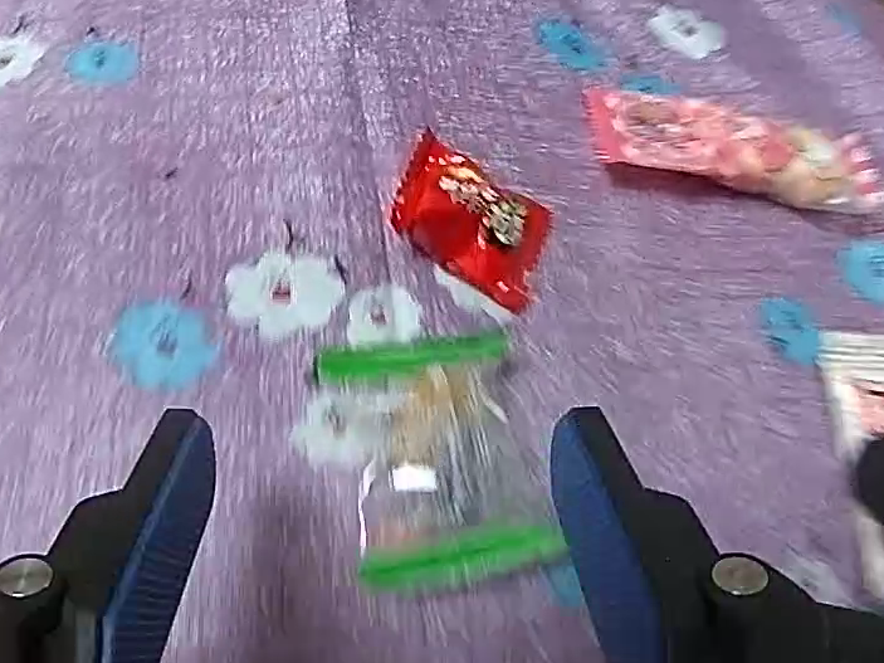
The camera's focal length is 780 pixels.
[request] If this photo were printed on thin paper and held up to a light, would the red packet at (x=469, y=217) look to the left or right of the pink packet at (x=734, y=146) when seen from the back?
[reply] right
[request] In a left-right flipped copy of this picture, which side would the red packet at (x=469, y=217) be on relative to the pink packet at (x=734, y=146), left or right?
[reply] right
